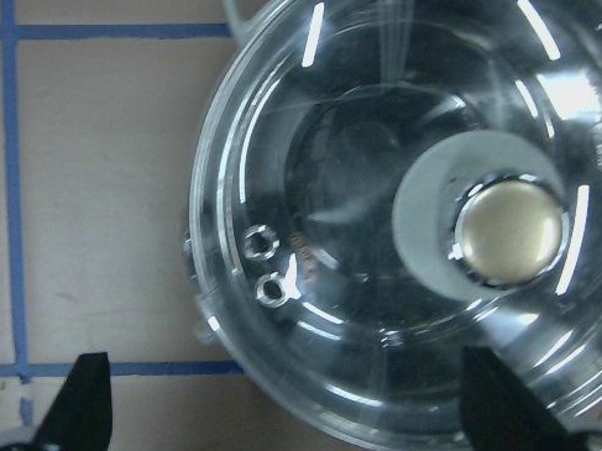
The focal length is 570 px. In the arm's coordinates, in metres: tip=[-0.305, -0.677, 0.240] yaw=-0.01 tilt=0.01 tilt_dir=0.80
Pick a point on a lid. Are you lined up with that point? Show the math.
Lid: at (411, 198)
Where the gripper would land: (258, 235)
Offset right in the picture ≈ 0.057 m
Offset up in the picture ≈ 0.035 m
Picture right, in the arm's axes = (cos(yaw), sin(yaw)) = (cos(-0.01), sin(-0.01)) = (1.000, -0.010)
Picture up, in the arm's axes = (-sin(yaw), cos(yaw)) = (0.010, 1.000)
Move = offset right × picture right + offset up × picture up = 0.057 × (1.000, -0.010) + 0.035 × (0.010, 1.000) = (0.057, 0.034) m
Target = tip + move = (-0.305, -0.677) + (0.057, 0.034) = (-0.248, -0.643) m
Length of the move = √(0.057² + 0.034²) = 0.066 m
Lined up (within 0.02 m)? 0.066 ≥ 0.02, so no
